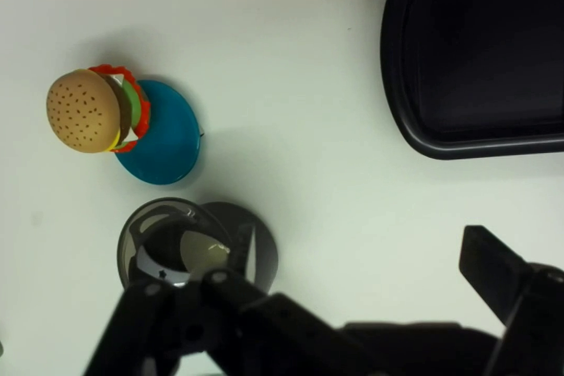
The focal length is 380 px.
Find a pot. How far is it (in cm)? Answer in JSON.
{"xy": [263, 250], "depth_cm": 36.0}
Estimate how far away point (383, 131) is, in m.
0.315
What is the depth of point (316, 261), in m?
0.365
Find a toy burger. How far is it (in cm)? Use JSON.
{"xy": [84, 112], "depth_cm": 29.7}
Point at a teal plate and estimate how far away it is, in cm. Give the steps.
Pixel: (165, 138)
Opposite edges: (148, 183), (176, 91)
Size in pixels = sqrt((176 - 148)^2 + (183 - 91)^2) = 96 px
Physical size: about 9.4 cm
Depth = focal length * physical size / size in pixels = 380 * 9.4 / 96 = 37.2 cm
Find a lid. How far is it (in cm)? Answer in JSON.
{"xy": [155, 230], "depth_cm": 29.8}
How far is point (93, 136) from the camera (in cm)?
30.5
